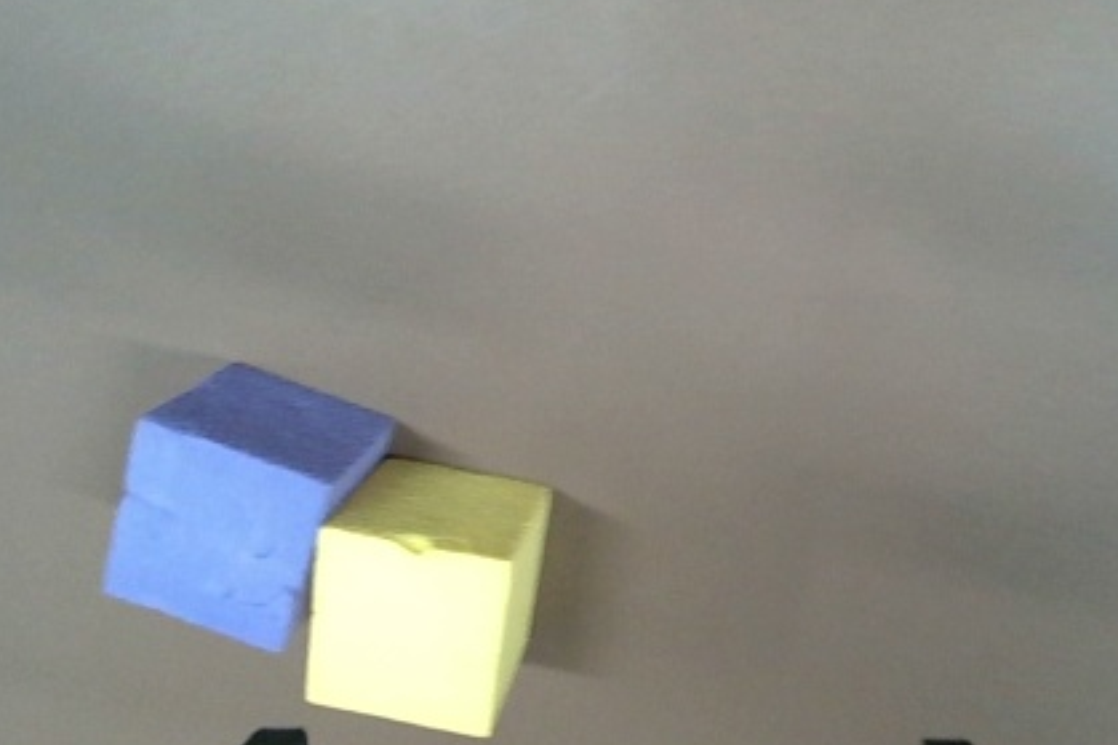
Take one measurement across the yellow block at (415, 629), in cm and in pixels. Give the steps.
Actual size ≈ 8.2 cm
Edge pixels: (399, 719), (444, 469)
Size in the image = sqrt((444 - 399)^2 + (719 - 469)^2) = 254 px
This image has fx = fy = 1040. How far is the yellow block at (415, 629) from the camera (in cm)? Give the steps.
Distance = focal length * actual size / size in the image = 1040 * 8.2 / 254 = 33.6 cm
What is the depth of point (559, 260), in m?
0.34
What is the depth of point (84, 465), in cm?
36.9
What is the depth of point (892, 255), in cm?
32.7
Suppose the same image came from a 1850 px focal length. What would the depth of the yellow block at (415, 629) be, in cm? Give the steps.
Distance = focal length * actual size / size in the image = 1850 * 8.2 / 254 = 59.7 cm
